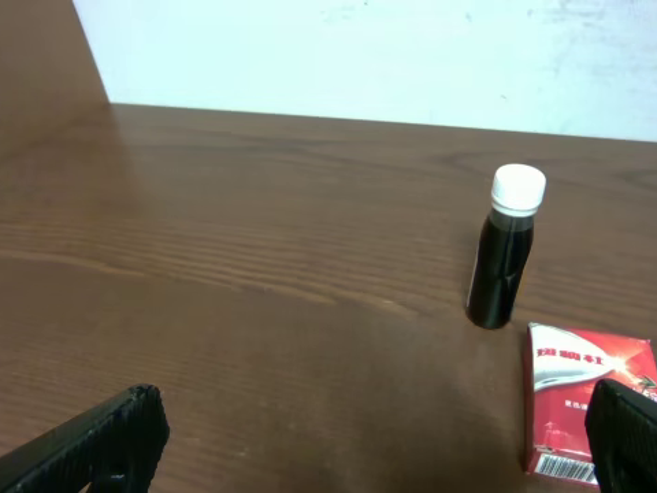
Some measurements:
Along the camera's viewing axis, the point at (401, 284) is 13.8 inches out.
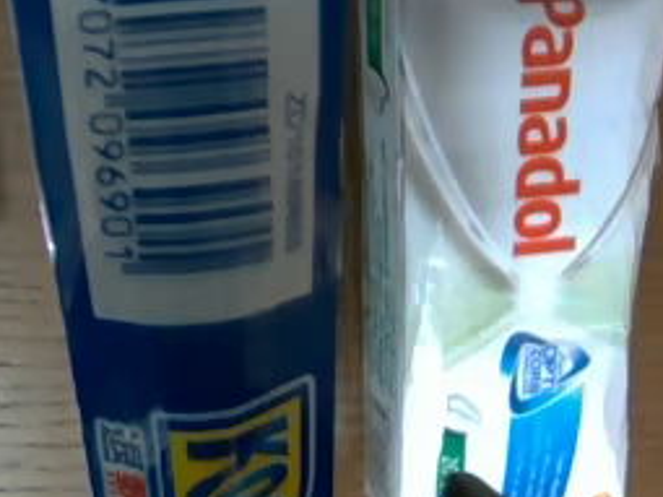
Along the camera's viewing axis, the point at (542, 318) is 6.5 inches out.
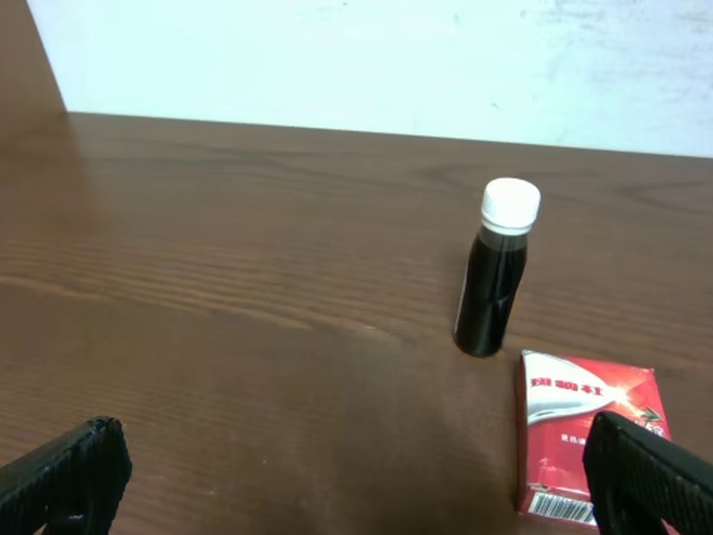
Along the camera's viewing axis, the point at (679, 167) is 20.9 inches out.
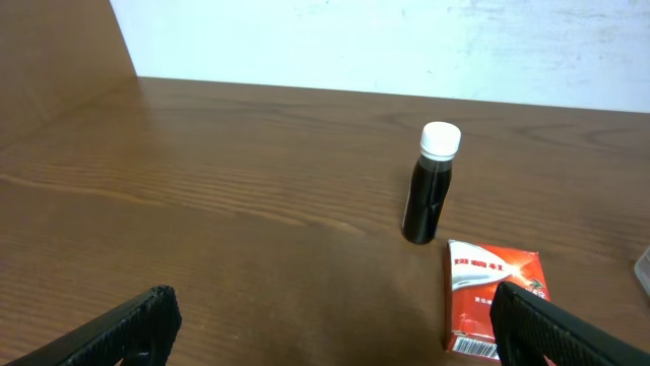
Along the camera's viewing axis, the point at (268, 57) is 23.5 inches out.
